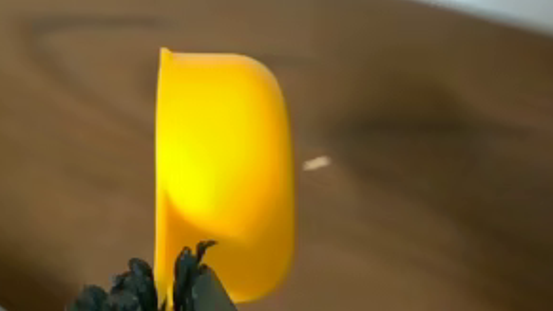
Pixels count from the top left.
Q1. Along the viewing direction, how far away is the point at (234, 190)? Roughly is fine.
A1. Roughly 5 inches.

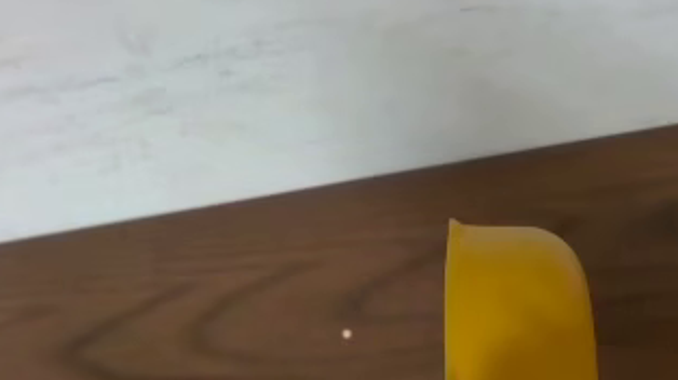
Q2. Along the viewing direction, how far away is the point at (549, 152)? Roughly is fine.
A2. Roughly 21 inches.

